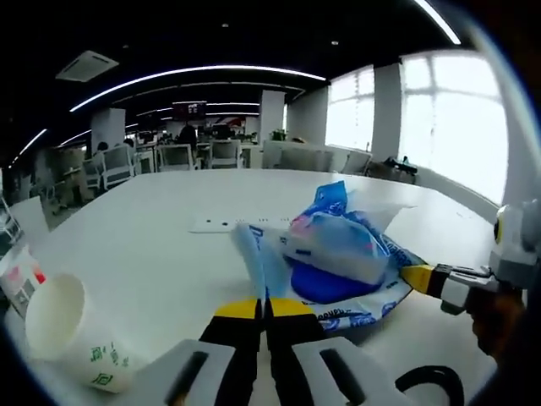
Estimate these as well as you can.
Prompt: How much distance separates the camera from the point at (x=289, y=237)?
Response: It's roughly 6.3 inches from the lens.

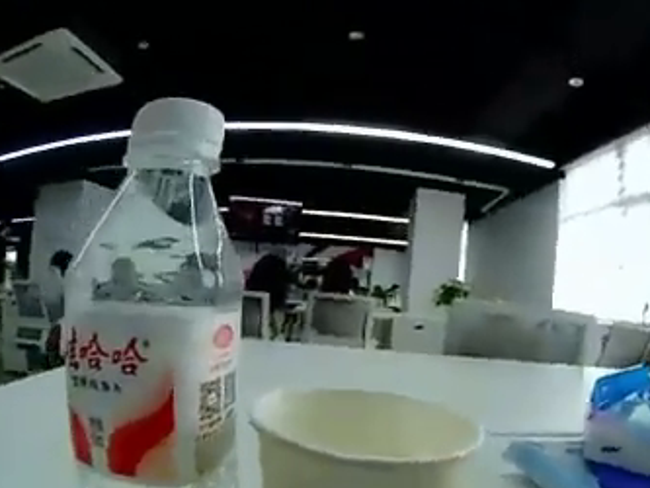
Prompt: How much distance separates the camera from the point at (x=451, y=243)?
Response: It's roughly 213.3 inches from the lens.

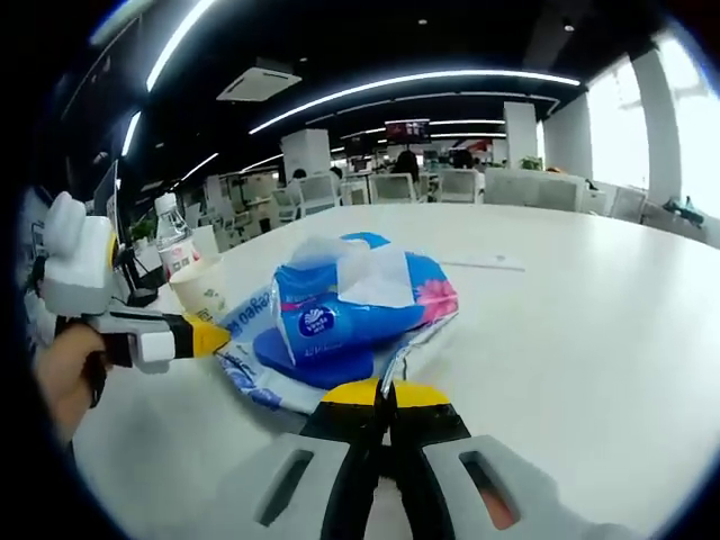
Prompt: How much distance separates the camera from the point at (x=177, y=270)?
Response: It's roughly 8.7 inches from the lens.

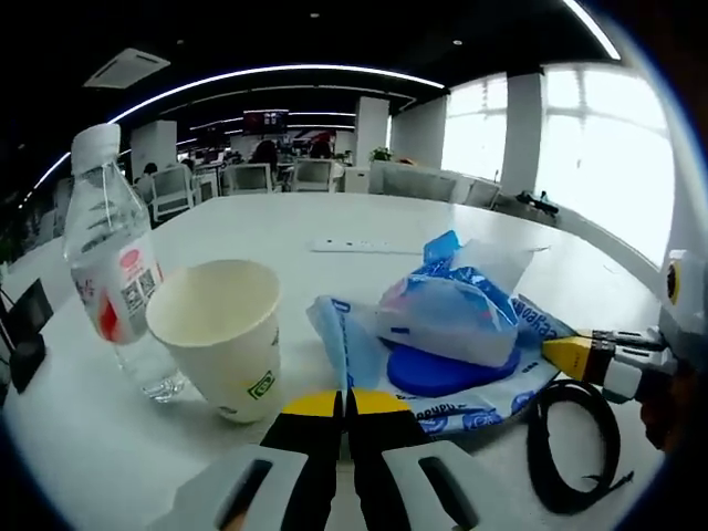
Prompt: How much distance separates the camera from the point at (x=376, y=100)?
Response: It's roughly 159.8 inches from the lens.

